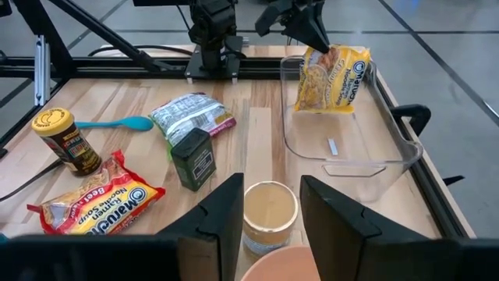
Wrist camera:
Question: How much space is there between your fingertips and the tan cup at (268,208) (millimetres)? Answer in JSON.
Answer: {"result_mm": 153}

